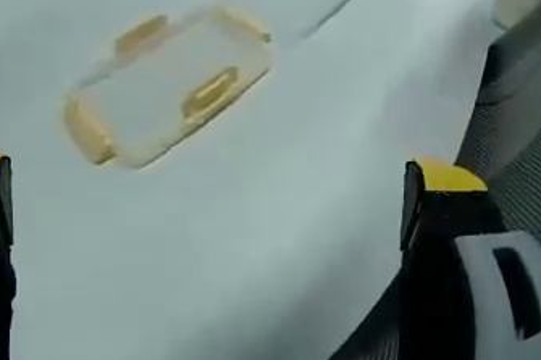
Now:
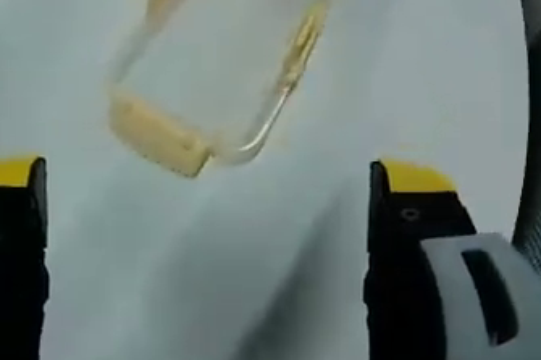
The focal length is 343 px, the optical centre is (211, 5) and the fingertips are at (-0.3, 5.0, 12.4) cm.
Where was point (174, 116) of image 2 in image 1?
[103, 123]
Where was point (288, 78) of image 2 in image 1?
[189, 121]
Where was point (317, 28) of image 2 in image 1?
[231, 91]
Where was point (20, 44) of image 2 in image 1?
[30, 49]
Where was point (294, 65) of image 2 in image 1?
[196, 113]
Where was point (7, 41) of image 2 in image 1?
[22, 44]
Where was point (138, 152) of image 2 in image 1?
[71, 137]
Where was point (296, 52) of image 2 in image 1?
[197, 103]
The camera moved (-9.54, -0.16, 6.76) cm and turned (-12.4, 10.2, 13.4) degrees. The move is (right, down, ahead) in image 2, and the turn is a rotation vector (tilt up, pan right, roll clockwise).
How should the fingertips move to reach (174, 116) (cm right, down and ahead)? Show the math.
Match in image 1: (103, 123)
Lens distortion: significant, but it mostly cancels in the depth
Corrected for the turn = (103, 123) rotated by (12.4, -10.2, -13.4) degrees = (63, 79)
Shift in x = 63 - 174 = -111 px
Pixels from centre = 63 - 211 = -148 px
Depth = (focal length * move right - pixels from centre * move ahead) / shift = (343 * (-9.54) - (-148) * 6.76) / (-111) = (-3272.22 - (-1000.48)) / (-111) = -2271.74 / (-111) = 20.5 cm
Right of the camera: about -2.3 cm
Down from the camera: about 6.9 cm
From the fingertips = (right, down, depth) - fingertips = (-2.3, 6.9, 20.5) - (-0.3, 5.0, 12.4) = (-2.0, 1.9, 8.1) cm
Between the fingers? no
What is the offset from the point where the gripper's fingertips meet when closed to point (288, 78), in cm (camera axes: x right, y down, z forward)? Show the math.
Match in image 1: (189, 121)
Lens distortion: small
Corrected for the turn = (189, 121) rotated by (12.4, -10.2, -13.4) degrees = (148, 54)
Shift in x = 148 - 288 = -140 px
Pixels from centre = 148 - 211 = -63 px
Depth = (focal length * move right - pixels from centre * move ahead) / shift = (343 * (-9.54) - (-63) * 6.76) / (-140) = (-3272.22 - (-425.88)) / (-140) = -2846.34 / (-140) = 20.3 cm
Right of the camera: about 4.7 cm
Down from the camera: about 4.4 cm
From the fingertips = (right, down, depth) - fingertips = (4.7, 4.4, 20.3) - (-0.3, 5.0, 12.4) = (5.0, -0.6, 7.9) cm
Between the fingers? no
